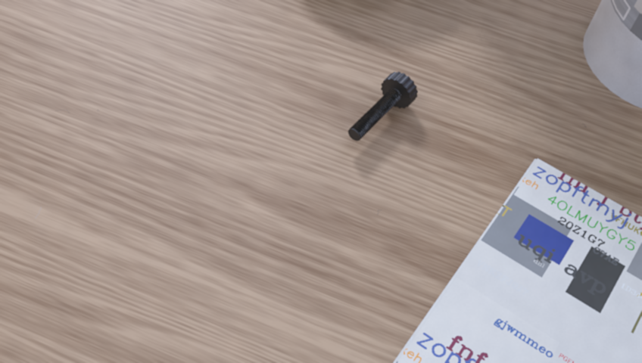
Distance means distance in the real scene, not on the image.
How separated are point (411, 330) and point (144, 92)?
18.7 cm

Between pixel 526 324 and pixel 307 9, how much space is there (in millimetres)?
227

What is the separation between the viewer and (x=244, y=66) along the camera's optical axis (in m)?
0.422

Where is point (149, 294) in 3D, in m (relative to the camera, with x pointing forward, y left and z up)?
(0.337, 0.076, -0.050)

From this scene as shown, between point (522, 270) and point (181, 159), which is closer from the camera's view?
point (522, 270)

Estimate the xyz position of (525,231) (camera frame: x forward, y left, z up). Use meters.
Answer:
(0.356, -0.095, -0.023)

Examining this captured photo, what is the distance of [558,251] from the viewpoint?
0.352 m

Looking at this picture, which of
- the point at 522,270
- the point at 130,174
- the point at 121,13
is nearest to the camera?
the point at 522,270

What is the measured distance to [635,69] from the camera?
0.417 metres

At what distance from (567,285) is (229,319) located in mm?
151

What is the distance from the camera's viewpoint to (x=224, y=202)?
36.9 centimetres

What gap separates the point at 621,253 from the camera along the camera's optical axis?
0.354m

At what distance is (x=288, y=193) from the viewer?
37.6 cm

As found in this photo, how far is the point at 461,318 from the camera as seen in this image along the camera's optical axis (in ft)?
1.073

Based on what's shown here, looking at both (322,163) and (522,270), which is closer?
(522,270)

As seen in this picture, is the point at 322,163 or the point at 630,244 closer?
the point at 630,244

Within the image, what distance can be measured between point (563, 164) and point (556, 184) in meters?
0.032

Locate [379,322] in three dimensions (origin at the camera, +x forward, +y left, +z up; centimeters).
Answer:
(34.0, -2.6, -6.3)

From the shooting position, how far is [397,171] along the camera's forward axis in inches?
15.34

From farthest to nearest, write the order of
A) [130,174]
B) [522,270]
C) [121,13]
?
[121,13] → [130,174] → [522,270]

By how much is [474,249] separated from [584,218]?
5.9cm

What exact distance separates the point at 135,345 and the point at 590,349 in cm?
19.2

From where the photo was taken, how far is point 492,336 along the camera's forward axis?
0.324 metres
